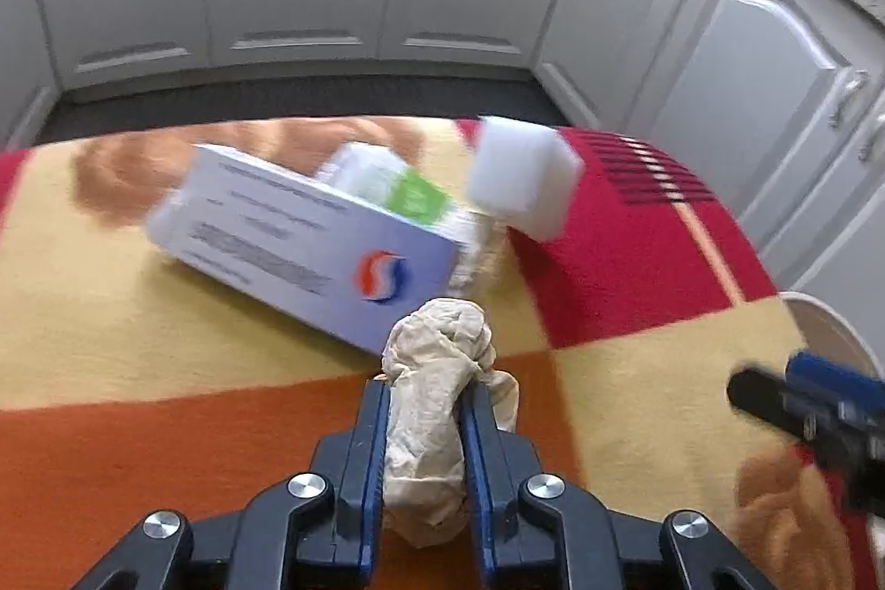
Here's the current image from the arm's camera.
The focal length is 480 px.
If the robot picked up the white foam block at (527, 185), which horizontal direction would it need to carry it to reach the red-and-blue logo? left
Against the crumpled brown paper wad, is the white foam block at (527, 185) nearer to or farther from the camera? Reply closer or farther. farther
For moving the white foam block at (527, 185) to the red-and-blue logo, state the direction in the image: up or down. down
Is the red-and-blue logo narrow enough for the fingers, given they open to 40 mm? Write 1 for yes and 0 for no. 1
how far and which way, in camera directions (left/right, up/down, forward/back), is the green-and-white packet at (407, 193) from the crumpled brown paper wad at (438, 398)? 10 mm left; 63 mm up; 82 mm forward
